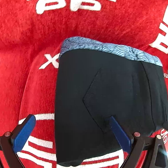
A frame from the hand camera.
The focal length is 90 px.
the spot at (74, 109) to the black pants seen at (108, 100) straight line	4.9 centimeters.
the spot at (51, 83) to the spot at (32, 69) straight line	8.0 centimeters.
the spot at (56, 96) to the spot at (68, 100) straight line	1.8 centimeters.
